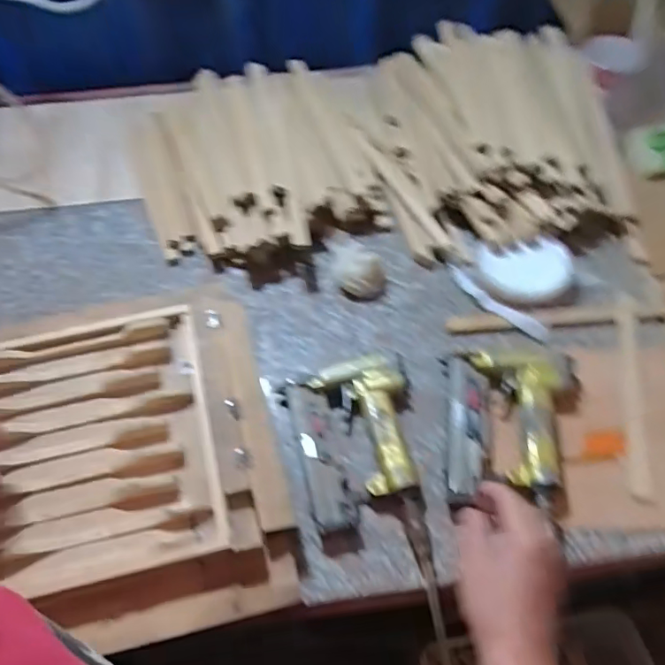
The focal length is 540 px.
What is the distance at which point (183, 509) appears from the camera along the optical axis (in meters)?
0.496

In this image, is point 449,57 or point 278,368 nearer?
point 278,368

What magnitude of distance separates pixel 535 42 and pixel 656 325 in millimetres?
434

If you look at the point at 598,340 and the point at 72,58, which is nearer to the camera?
the point at 598,340

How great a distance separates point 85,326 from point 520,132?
634mm

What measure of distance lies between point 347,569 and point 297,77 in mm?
773

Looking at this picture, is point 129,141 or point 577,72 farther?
point 129,141

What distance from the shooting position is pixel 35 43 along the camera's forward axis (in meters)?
0.921

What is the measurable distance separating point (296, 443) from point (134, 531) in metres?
0.197

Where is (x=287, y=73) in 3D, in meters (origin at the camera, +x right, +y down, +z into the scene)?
(-0.074, -0.412, 0.935)

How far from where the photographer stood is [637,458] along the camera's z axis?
0.581 metres

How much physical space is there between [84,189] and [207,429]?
19.26 inches

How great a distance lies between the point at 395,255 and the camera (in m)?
0.778

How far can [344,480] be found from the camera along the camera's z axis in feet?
1.840

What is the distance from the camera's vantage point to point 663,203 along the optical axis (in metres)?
0.805

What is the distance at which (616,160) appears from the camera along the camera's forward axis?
783 mm

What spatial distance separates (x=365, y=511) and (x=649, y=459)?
0.316 meters

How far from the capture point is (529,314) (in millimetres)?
693

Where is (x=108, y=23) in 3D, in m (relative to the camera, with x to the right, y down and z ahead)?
(-0.364, -0.492, 0.937)

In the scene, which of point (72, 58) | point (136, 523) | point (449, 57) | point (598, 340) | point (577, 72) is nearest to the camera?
point (136, 523)

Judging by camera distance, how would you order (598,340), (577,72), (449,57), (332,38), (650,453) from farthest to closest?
(332,38), (449,57), (577,72), (598,340), (650,453)

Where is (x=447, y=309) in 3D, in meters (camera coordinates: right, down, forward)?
(0.148, -0.025, 0.707)

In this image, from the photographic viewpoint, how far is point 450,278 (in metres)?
0.729
